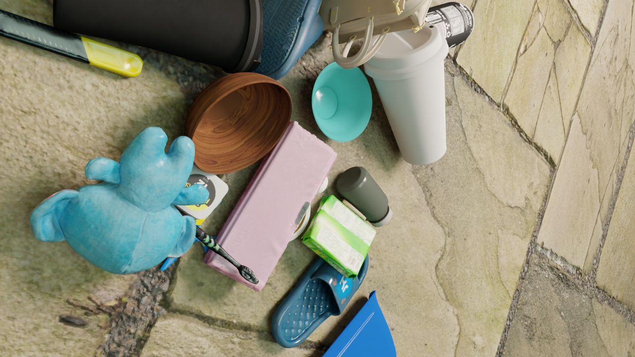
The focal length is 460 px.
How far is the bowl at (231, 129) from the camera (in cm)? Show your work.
Opposite edges: (185, 123), (289, 123)
Physical size ≈ 13.3 cm
Size in pixels = 289 - 185 = 104 px
Depth = focal length × physical size / size in pixels = 460 × 13.3 / 104 = 58.8 cm
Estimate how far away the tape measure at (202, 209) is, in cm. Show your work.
Opposite edges: (215, 174), (195, 219)
Physical size ≈ 6.4 cm
Size in pixels = √((215 - 195)² + (219 - 174)²) = 49 px
Depth = focal length × physical size / size in pixels = 460 × 6.4 / 49 = 60.1 cm
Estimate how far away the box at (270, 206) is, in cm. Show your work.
Opposite edges: (315, 136), (230, 277)
Physical size ≈ 23.3 cm
Size in pixels = √((315 - 230)² + (277 - 136)²) = 165 px
Depth = focal length × physical size / size in pixels = 460 × 23.3 / 165 = 65.0 cm
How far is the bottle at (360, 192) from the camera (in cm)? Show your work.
Opposite edges: (342, 172), (386, 223)
Physical size ≈ 11.4 cm
Size in pixels = √((386 - 342)² + (223 - 172)²) = 67 px
Depth = focal length × physical size / size in pixels = 460 × 11.4 / 67 = 78.3 cm
